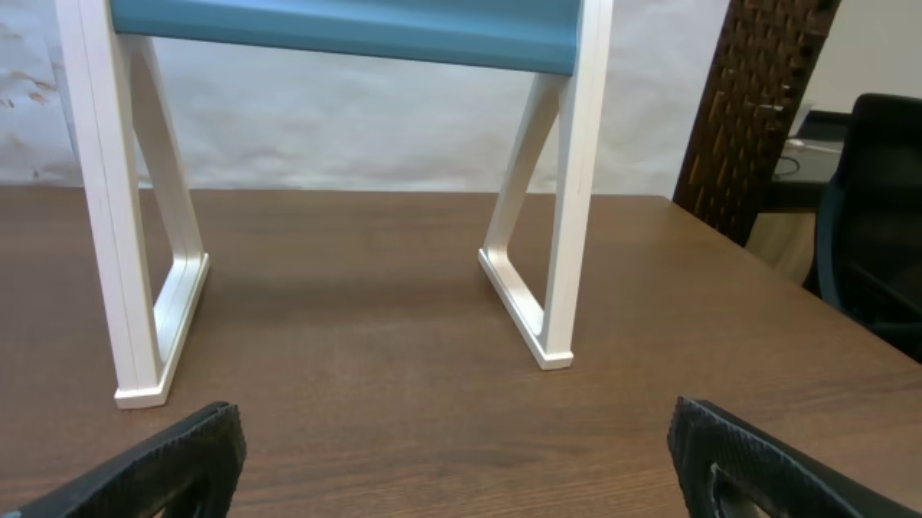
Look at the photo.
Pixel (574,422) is 0 mm above the table.
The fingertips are 175 mm off the table.
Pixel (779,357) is 0 mm above the table.
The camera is 255 mm above the table.
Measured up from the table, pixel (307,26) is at 221 mm.
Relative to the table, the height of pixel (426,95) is 124 mm.
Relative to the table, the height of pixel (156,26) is 213 mm.
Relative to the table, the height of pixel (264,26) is 219 mm.
